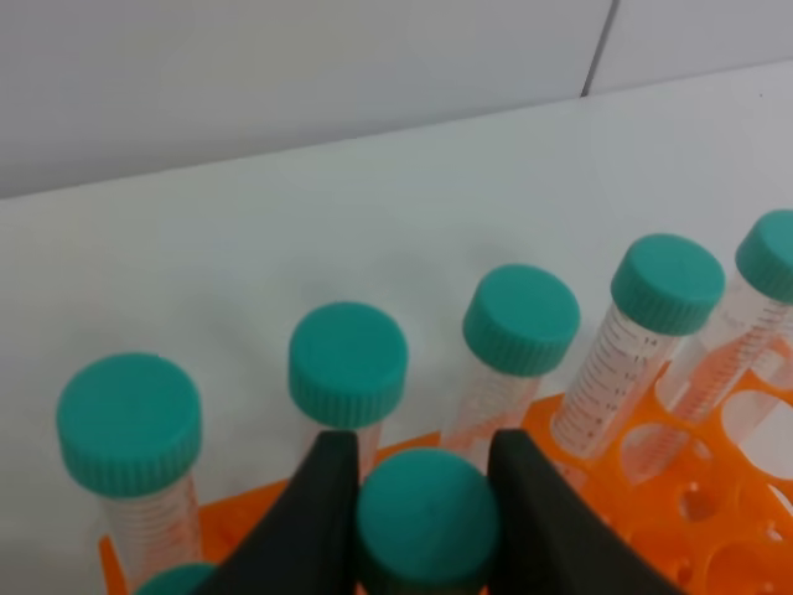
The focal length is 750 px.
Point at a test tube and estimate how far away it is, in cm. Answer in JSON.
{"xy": [428, 518], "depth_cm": 10.3}
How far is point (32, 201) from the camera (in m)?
0.32
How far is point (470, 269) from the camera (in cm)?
33.8
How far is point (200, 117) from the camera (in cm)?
33.7
